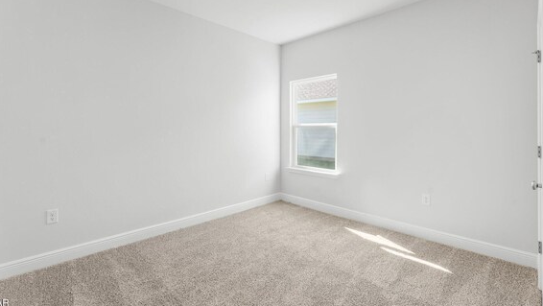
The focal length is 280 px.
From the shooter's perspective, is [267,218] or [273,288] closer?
[273,288]

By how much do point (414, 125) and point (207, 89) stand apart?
238 centimetres

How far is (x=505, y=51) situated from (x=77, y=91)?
12.2 feet

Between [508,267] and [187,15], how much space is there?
12.9ft

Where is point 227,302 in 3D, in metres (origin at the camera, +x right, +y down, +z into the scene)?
(-0.29, 1.00, 1.89)

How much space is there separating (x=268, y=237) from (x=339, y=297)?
1.16m

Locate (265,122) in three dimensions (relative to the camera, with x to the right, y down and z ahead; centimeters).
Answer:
(-10, -46, 420)

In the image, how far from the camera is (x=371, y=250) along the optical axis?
272cm

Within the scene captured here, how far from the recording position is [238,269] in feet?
7.64

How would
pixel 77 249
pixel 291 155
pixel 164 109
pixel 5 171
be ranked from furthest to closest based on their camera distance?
pixel 291 155
pixel 164 109
pixel 77 249
pixel 5 171

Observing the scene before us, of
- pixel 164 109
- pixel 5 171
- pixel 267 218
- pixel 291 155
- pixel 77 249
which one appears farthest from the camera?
pixel 291 155

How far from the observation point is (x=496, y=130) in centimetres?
257

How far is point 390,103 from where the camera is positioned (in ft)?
10.5

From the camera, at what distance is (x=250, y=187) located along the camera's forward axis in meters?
4.04

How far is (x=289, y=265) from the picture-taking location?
2.41m

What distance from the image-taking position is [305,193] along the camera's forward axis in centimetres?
415

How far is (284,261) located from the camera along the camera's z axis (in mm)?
2484

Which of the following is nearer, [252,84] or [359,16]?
[359,16]

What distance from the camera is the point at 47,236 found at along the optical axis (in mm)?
2286

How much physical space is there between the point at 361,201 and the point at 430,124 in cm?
119

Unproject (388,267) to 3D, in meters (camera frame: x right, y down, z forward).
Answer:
(0.96, 0.95, 2.42)

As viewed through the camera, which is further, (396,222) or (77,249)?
(396,222)

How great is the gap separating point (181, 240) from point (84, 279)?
923 mm
